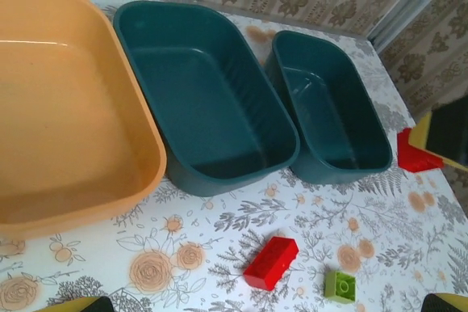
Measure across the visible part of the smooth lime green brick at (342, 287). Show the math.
True size: about 3.7 cm
Edges: (325, 286), (354, 288)
Apparent size = sqrt((354 - 325)^2 + (288 - 286)^2) = 29 px
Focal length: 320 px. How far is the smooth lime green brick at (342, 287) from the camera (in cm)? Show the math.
Depth = focal length * true size / apparent size = 320 * 3.7 / 29 = 40.8 cm
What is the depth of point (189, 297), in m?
0.31
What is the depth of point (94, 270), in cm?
28.4
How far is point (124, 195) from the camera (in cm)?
32.1
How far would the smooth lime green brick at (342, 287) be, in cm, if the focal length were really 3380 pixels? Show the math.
Depth = focal length * true size / apparent size = 3380 * 3.7 / 29 = 431.2 cm
